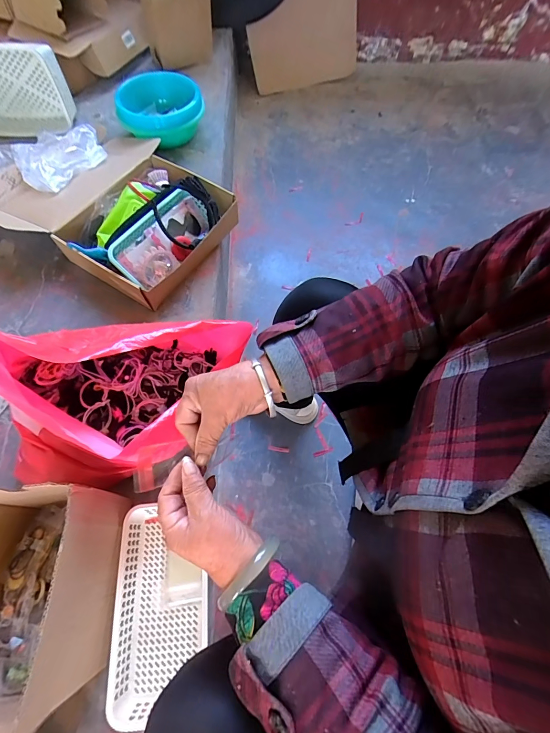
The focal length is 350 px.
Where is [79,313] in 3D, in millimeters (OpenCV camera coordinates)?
(-437, -119, 771)

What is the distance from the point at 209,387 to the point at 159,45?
155.2 cm

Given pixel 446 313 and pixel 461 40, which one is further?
pixel 461 40

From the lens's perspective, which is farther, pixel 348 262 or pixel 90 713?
pixel 348 262

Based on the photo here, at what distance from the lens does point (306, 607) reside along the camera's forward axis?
0.287 metres

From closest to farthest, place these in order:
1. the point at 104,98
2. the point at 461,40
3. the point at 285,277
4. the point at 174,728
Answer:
the point at 174,728
the point at 285,277
the point at 104,98
the point at 461,40

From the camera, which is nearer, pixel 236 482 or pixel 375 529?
pixel 375 529

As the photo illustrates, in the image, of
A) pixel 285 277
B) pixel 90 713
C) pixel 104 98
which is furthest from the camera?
pixel 104 98

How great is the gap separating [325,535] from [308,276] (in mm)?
722

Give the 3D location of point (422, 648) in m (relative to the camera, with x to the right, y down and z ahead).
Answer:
(0.098, 0.188, 0.230)

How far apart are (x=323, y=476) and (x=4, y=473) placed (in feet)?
2.047

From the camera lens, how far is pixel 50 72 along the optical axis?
37.48 inches

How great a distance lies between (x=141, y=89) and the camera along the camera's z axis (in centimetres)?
100.5

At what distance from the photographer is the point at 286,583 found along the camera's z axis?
30.1cm

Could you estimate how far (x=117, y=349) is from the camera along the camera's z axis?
1.547 feet

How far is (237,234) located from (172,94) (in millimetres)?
434

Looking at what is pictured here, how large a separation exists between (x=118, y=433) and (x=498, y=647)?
0.515 m

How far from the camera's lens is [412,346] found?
0.358 meters

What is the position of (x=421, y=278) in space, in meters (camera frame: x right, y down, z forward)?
(0.150, -0.089, 0.352)

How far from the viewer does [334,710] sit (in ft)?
0.811

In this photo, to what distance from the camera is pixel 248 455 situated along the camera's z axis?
814 mm

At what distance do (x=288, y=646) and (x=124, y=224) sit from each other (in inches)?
32.16

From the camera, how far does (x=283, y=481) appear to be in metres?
0.794
